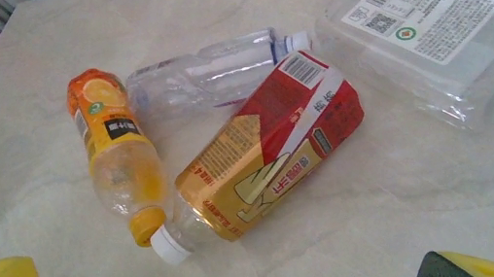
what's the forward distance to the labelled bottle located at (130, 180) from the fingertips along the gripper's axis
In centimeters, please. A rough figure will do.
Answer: 20 cm
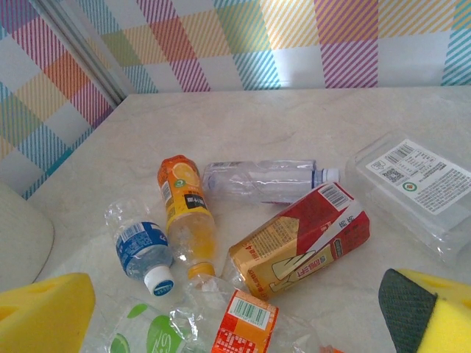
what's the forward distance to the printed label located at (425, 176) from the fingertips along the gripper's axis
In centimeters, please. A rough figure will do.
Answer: 19 cm
